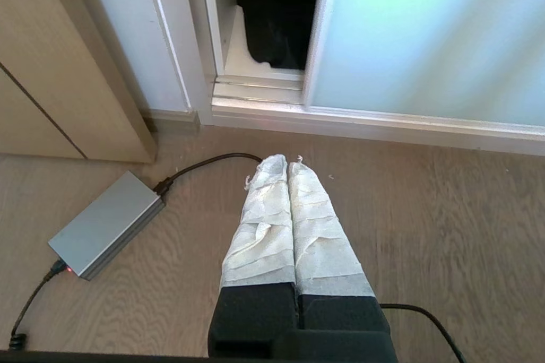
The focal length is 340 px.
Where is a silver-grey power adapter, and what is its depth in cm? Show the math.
Position in the image: (93, 238)
Edges: (67, 263), (147, 187)
Size in pixels = √((147 − 67)² + (263 − 187)²) = 110 px
True size ≈ 21.6 cm
Distance from the camera = focal length × true size ÷ size in pixels = 340 × 21.6 ÷ 110 = 66.8 cm
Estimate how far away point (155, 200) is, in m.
0.72
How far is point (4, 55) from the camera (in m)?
0.50
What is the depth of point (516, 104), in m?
0.71
